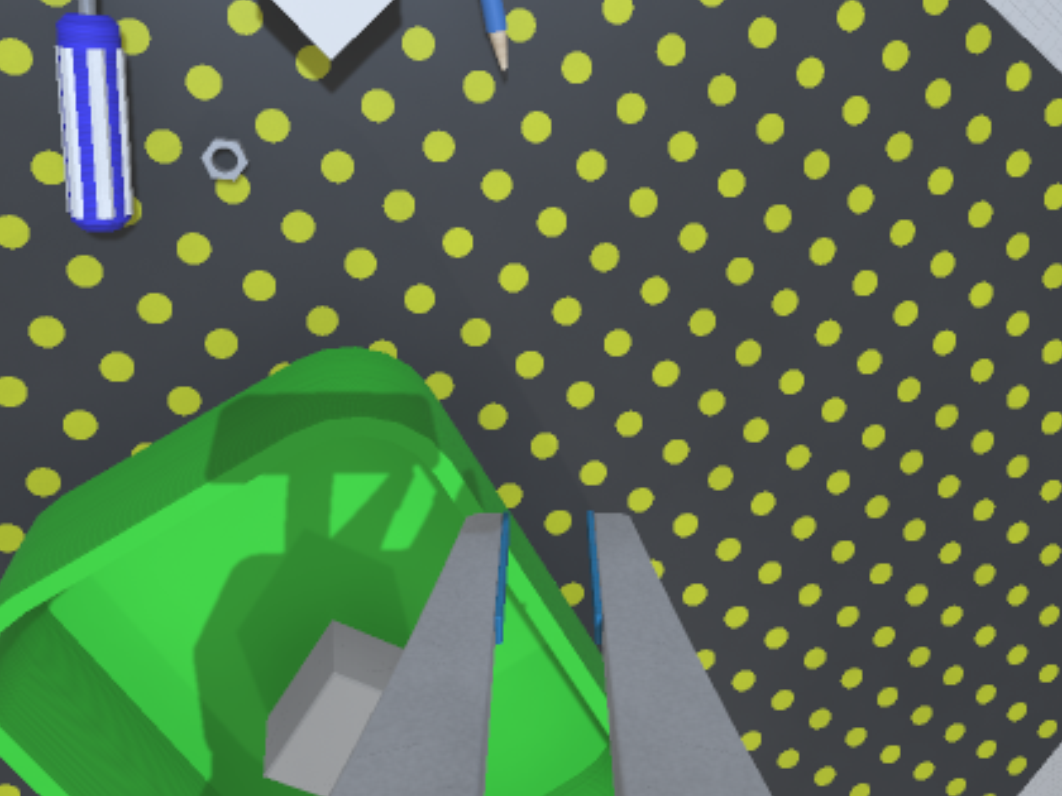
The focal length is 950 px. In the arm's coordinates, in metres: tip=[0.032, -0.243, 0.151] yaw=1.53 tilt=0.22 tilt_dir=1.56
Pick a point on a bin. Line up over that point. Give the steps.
Bin: pixel (236, 622)
Spot straight below the gripper: (419, 226)
Error right in the image ≈ -0.079 m
Error up in the image ≈ -0.154 m
Image right, in the arm's axes = (cos(yaw), sin(yaw)) = (cos(1.53), sin(1.53)) = (0.041, 0.999)
Image up, in the arm's axes = (-sin(yaw), cos(yaw)) = (-0.999, 0.041)
Move = error right × image right + error up × image up = -0.079 × (0.041, 0.999) + (-0.154) × (-0.999, 0.041) = (0.151, -0.085) m
New position = tip + move = (0.032, -0.243) + (0.151, -0.085) = (0.183, -0.328) m
Distance to move = √(0.151² + (-0.085)²) = 0.173 m
Lined up to begin with (within 0.02 m)? 0.173 ≥ 0.02, so no
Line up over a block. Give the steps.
Block: pixel (327, 708)
Spot straight below the gripper: (419, 226)
Error right in the image ≈ -0.045 m
Error up in the image ≈ -0.173 m
Image right, in the arm's axes = (cos(yaw), sin(yaw)) = (cos(1.53), sin(1.53)) = (0.041, 0.999)
Image up, in the arm's axes = (-sin(yaw), cos(yaw)) = (-0.999, 0.041)
Move = error right × image right + error up × image up = -0.045 × (0.041, 0.999) + (-0.173) × (-0.999, 0.041) = (0.171, -0.052) m
New position = tip + move = (0.032, -0.243) + (0.171, -0.052) = (0.203, -0.295) m
Distance to move = √(0.171² + (-0.052)²) = 0.179 m
Lined up to begin with (within 0.02 m)? 0.179 ≥ 0.02, so no
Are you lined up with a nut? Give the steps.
Nut: pixel (218, 170)
Spot straight below the gripper: (419, 226)
Error right in the image ≈ -0.066 m
Error up in the image ≈ 0.024 m
Image right, in the arm's axes = (cos(yaw), sin(yaw)) = (cos(1.53), sin(1.53)) = (0.041, 0.999)
Image up, in the arm's axes = (-sin(yaw), cos(yaw)) = (-0.999, 0.041)
Move = error right × image right + error up × image up = -0.066 × (0.041, 0.999) + 0.024 × (-0.999, 0.041) = (-0.027, -0.065) m
New position = tip + move = (0.032, -0.243) + (-0.027, -0.065) = (0.005, -0.308) m
Distance to move = √((-0.027)² + (-0.065)²) = 0.070 m
Lined up (within 0.02 m)? 0.070 ≥ 0.02, so no
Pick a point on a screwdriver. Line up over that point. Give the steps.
Screwdriver: pixel (92, 94)
Spot straight below the gripper: (419, 226)
Error right in the image ≈ -0.099 m
Error up in the image ≈ 0.052 m
Image right, in the arm's axes = (cos(yaw), sin(yaw)) = (cos(1.53), sin(1.53)) = (0.041, 0.999)
Image up, in the arm's axes = (-sin(yaw), cos(yaw)) = (-0.999, 0.041)
Move = error right × image right + error up × image up = -0.099 × (0.041, 0.999) + 0.052 × (-0.999, 0.041) = (-0.056, -0.097) m
New position = tip + move = (0.032, -0.243) + (-0.056, -0.097) = (-0.024, -0.340) m
Distance to move = √((-0.056)² + (-0.097)²) = 0.112 m
Lined up to begin with (within 0.02 m)? 0.112 ≥ 0.02, so no
